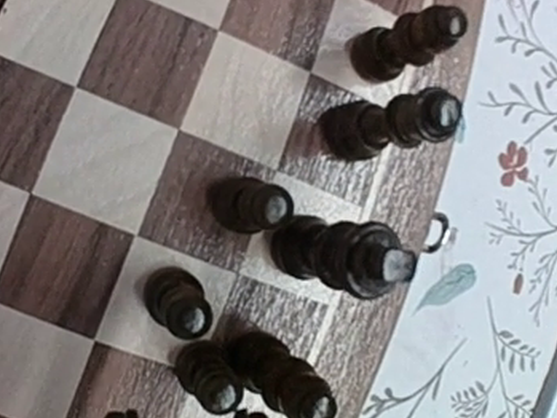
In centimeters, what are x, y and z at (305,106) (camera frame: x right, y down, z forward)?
(0.8, -2.9, 15.5)

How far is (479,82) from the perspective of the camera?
206 millimetres

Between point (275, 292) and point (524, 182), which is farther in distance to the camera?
point (524, 182)

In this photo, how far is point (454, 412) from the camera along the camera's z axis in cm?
20.7

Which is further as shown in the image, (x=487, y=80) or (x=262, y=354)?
(x=487, y=80)

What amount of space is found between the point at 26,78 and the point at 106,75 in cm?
2.1

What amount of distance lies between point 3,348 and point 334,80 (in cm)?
12.0

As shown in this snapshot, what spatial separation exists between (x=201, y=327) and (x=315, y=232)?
0.038 metres

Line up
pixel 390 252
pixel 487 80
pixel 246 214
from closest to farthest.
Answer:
pixel 390 252 < pixel 246 214 < pixel 487 80

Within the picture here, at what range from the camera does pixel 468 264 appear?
206 millimetres

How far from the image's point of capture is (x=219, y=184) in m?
0.147

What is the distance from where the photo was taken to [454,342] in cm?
20.5

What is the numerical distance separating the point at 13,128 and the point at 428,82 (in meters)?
0.126

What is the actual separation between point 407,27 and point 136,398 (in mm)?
123

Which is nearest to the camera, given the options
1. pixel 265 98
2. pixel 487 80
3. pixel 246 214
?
pixel 246 214

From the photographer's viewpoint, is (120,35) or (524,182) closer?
(120,35)

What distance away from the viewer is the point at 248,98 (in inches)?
5.86

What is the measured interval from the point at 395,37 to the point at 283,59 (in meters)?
0.033

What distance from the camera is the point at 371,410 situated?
194 mm

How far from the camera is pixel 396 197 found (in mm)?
166

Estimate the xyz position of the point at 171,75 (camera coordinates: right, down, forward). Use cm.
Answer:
(-2.8, -3.6, 14.1)

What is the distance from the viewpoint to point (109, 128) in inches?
5.36

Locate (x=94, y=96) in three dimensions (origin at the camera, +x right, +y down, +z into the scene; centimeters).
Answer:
(-4.8, -2.9, 13.5)
